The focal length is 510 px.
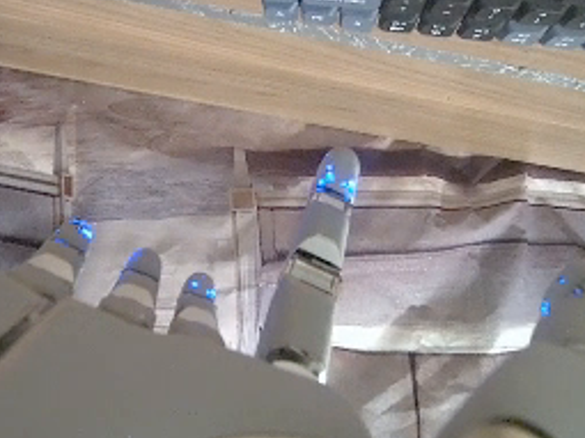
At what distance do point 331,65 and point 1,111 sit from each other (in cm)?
36.0

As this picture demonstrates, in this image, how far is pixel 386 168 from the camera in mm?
594

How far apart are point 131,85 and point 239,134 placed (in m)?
0.124

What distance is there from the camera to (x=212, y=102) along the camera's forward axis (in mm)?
547

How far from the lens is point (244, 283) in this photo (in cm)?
51.8

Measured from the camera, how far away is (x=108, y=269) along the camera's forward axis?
1.617 ft

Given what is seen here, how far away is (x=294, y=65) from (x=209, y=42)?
2.70 inches

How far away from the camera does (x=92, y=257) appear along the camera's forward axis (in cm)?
49.3

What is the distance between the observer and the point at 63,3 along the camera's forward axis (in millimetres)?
327

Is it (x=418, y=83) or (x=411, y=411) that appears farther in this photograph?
(x=411, y=411)

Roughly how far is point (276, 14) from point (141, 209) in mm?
311

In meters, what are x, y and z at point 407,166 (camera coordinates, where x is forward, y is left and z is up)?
(0.605, -0.131, 0.057)

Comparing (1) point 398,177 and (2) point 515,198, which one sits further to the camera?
(2) point 515,198

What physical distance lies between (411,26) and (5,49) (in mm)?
386

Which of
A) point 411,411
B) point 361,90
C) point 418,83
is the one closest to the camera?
point 418,83

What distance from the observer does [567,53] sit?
0.311m

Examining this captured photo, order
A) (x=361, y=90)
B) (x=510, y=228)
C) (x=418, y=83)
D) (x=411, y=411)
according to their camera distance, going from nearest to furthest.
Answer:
(x=418, y=83), (x=361, y=90), (x=411, y=411), (x=510, y=228)

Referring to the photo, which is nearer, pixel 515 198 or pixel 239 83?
pixel 239 83

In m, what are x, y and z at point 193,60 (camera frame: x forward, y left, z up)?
(0.418, 0.083, 0.122)

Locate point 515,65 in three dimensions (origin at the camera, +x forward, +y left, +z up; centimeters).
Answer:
(34.2, -14.3, 9.2)

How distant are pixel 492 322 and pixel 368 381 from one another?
6.22 inches

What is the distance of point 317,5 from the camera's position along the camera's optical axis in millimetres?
236

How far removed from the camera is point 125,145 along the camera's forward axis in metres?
0.525
